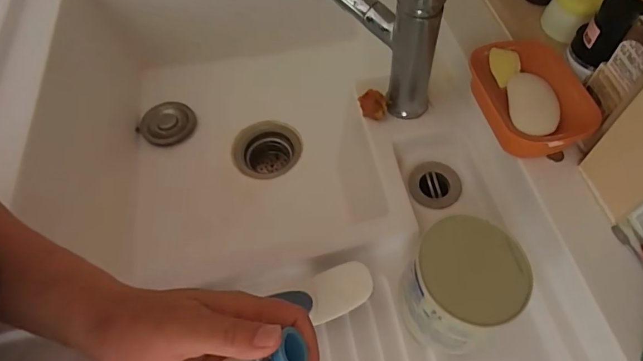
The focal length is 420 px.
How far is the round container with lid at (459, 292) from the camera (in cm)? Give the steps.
Edge pixels: (463, 214), (463, 353)
Physical size: about 11.7 cm
Apparent size = 353 - 214 = 139 px
Distance from the camera = focal length * physical size / apparent size = 420 * 11.7 / 139 = 35.4 cm
